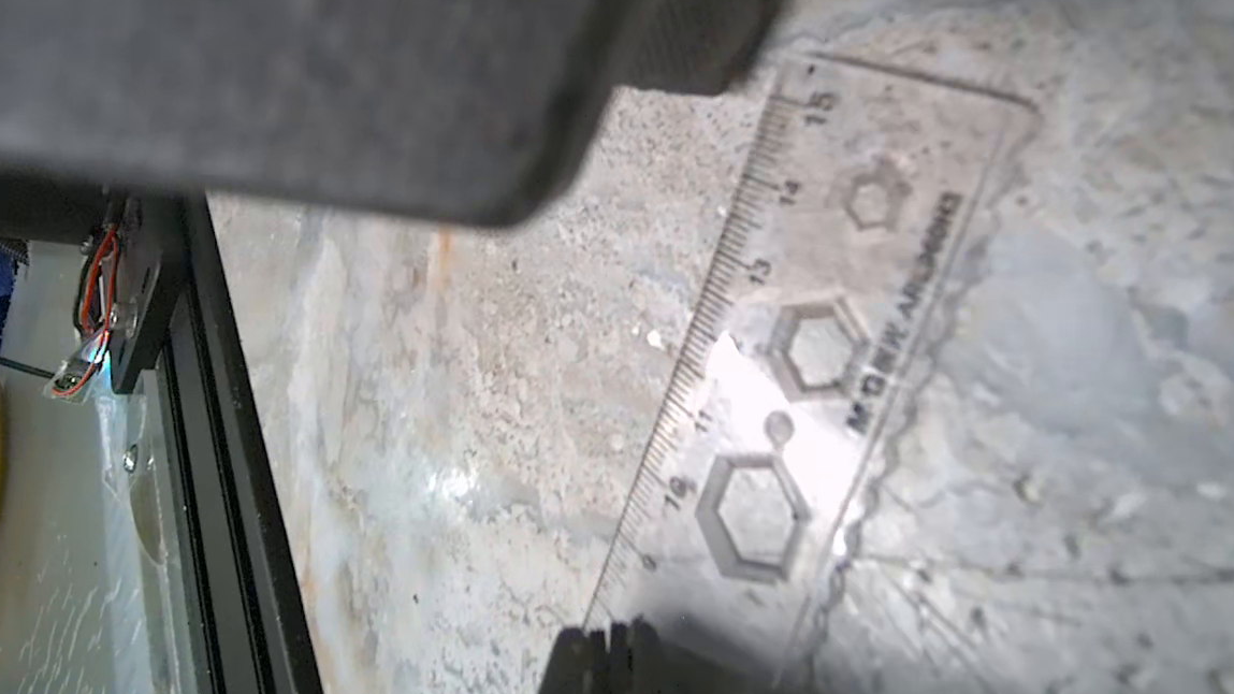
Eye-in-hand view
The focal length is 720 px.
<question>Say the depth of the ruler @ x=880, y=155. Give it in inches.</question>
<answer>3.1 inches</answer>
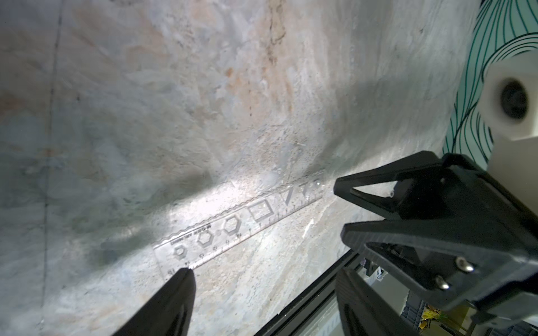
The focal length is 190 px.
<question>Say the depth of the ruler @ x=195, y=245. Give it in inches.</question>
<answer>5.1 inches</answer>
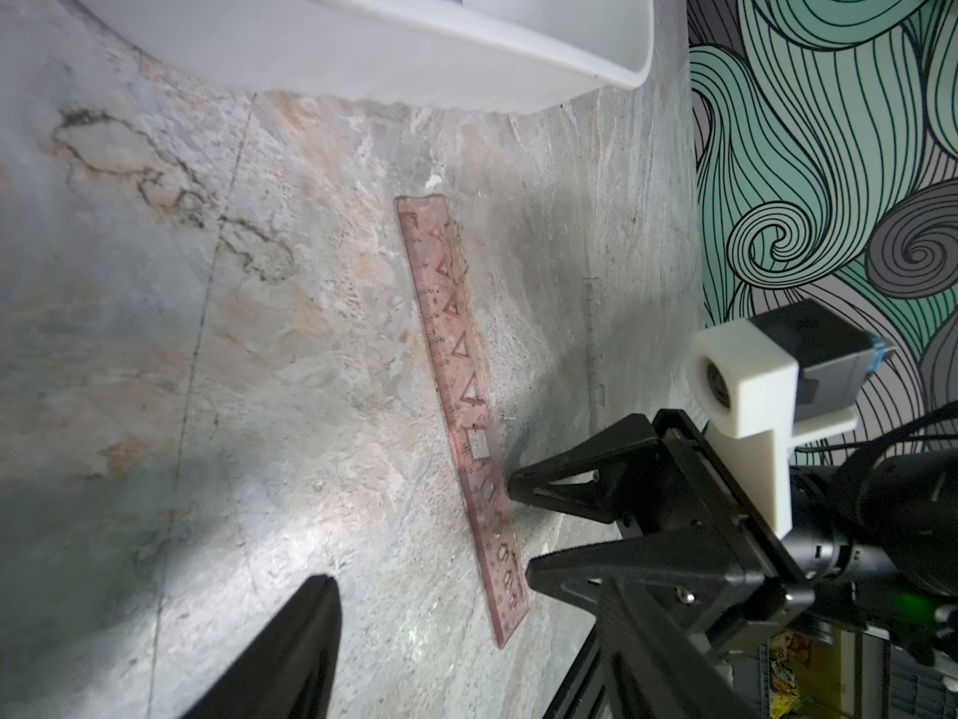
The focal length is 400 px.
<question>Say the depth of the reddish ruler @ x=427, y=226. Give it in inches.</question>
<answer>6.8 inches</answer>
